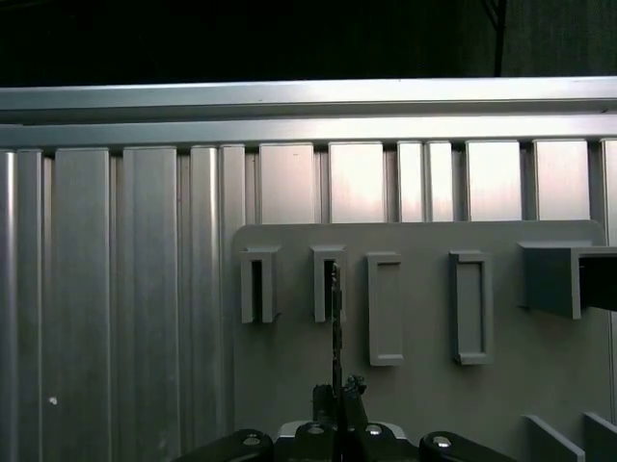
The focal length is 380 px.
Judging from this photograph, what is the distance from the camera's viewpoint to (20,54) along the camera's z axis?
101.7 cm

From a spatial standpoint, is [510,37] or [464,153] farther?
[510,37]

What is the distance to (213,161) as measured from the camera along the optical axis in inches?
8.52

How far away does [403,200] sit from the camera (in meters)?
0.216

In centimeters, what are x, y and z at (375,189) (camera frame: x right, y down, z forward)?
(3.9, -2.7, 21.6)

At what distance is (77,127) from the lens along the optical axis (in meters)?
0.216

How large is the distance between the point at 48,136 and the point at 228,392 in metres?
0.179

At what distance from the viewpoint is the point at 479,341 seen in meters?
0.200

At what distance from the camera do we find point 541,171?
21.7 centimetres

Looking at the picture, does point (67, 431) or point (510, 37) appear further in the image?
point (510, 37)

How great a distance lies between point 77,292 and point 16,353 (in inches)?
1.94

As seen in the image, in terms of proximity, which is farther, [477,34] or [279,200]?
[477,34]

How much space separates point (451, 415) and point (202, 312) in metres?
0.149

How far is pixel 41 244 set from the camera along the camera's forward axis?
216mm

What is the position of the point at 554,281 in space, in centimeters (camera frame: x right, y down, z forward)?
(12.0, 2.2, 18.4)

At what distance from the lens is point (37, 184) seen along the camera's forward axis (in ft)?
0.713

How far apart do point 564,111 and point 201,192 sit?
0.214 metres
